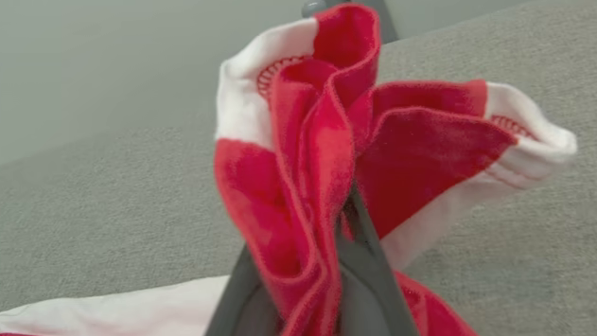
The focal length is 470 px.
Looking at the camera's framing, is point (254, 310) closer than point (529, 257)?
Yes

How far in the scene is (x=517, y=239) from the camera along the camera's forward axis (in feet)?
0.596

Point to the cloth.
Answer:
(305,141)

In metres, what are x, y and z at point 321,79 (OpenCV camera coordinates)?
(0.005, -0.019, 0.101)

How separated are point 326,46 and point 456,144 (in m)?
0.041

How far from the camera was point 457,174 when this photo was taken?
0.122m

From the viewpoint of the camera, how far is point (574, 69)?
21.9 centimetres

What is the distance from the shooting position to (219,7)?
2.116 feet

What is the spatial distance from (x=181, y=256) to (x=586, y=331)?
188 millimetres

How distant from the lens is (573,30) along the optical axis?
237 mm

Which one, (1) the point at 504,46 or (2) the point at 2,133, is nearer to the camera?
(1) the point at 504,46

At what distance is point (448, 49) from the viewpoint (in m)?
0.274

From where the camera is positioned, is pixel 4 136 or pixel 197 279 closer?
pixel 197 279

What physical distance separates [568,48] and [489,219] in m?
0.107

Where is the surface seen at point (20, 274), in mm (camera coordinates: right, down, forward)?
(-188, 71, 316)

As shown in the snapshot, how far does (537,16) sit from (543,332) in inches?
7.15

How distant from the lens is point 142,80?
776mm

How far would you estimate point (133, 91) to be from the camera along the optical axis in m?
0.798
